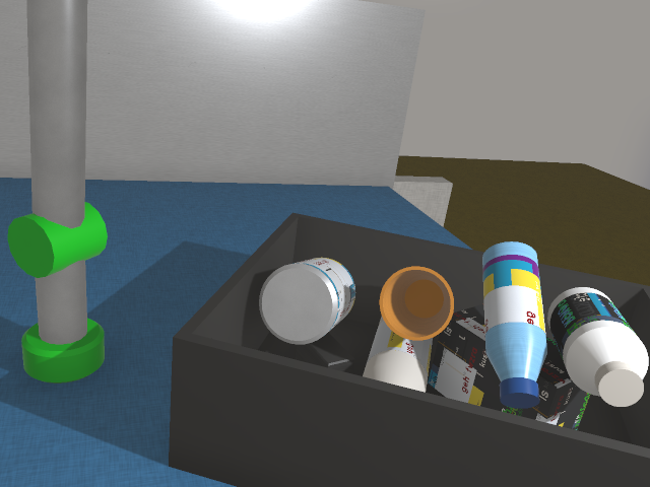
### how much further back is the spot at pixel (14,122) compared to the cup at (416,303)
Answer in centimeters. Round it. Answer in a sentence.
Relative to the cup at (416,303), the spot at pixel (14,122) is further back by 38 centimeters.

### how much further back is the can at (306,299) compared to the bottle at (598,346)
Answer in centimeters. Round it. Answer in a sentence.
Relative to the bottle at (598,346), the can at (306,299) is further back by 8 centimeters.

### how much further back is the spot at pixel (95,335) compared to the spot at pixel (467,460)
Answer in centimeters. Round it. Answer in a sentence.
Relative to the spot at pixel (467,460), the spot at pixel (95,335) is further back by 16 centimeters.

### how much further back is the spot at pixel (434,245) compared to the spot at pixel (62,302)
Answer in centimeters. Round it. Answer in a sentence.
Relative to the spot at pixel (62,302), the spot at pixel (434,245) is further back by 13 centimeters.

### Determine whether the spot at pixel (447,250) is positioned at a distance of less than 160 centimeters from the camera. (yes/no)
Yes.

